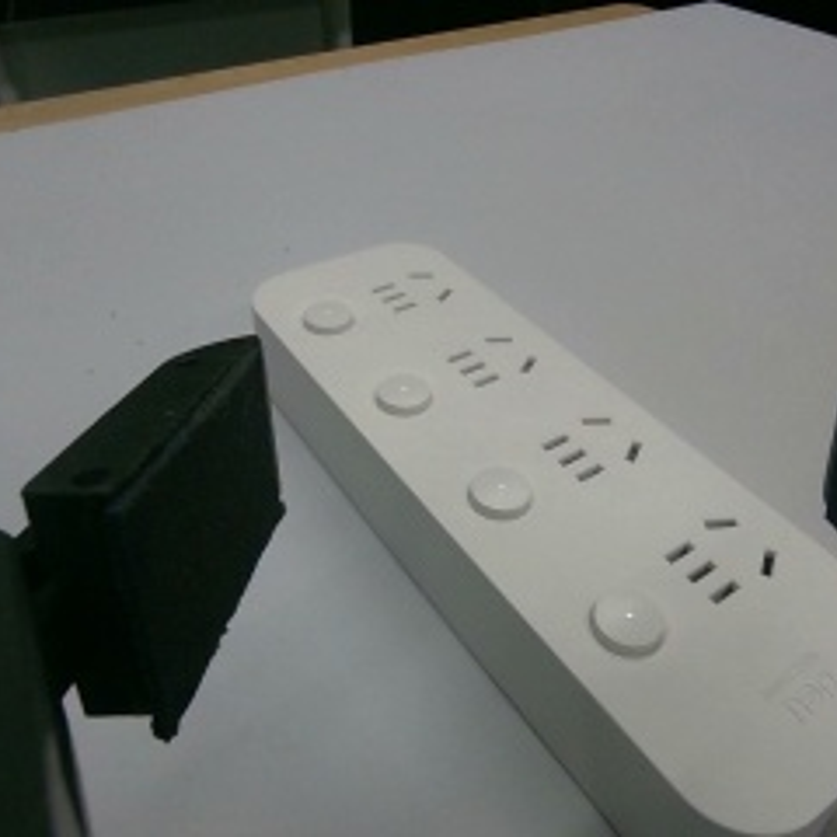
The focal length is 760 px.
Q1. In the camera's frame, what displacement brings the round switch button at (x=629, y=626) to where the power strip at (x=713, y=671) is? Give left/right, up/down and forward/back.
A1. right 1.5 centimeters; down 0.8 centimeters; back 0.5 centimeters

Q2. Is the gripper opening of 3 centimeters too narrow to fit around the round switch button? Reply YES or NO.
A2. NO

